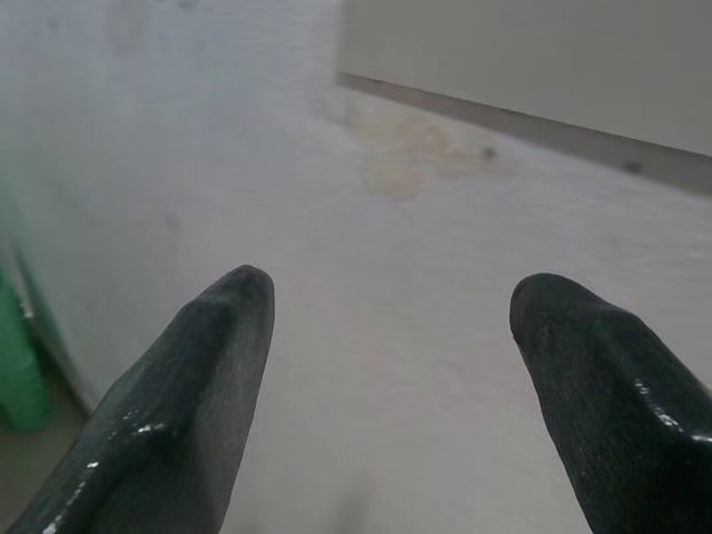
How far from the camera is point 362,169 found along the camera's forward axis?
0.216 metres

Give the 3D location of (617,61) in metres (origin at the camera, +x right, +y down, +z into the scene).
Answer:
(0.076, -0.060, 0.131)

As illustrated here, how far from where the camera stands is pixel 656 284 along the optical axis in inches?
5.74

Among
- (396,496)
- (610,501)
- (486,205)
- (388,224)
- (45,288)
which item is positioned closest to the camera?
(610,501)

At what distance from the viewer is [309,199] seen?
0.816 ft

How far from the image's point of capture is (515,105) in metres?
0.157

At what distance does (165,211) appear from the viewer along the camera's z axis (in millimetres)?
386

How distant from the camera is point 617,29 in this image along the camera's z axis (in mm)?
129

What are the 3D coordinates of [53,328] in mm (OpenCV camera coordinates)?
(-599, 123, 866)

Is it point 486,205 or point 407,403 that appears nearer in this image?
point 486,205

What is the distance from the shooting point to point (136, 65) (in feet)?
1.111

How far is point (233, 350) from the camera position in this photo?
0.069 meters

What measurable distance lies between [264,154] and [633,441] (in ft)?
0.790

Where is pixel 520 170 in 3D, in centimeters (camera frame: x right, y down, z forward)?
(5.8, -3.5, 16.4)

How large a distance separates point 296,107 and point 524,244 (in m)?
0.136

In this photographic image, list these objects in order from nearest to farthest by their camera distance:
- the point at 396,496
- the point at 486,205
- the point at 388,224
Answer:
the point at 486,205 < the point at 388,224 < the point at 396,496

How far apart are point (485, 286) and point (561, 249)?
0.119 feet

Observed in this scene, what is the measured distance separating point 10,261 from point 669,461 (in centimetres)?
115.2

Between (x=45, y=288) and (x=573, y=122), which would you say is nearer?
(x=573, y=122)

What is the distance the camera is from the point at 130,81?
0.353m

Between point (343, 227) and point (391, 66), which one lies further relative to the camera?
point (343, 227)

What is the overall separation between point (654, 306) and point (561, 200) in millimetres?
46

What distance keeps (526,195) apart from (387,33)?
87mm
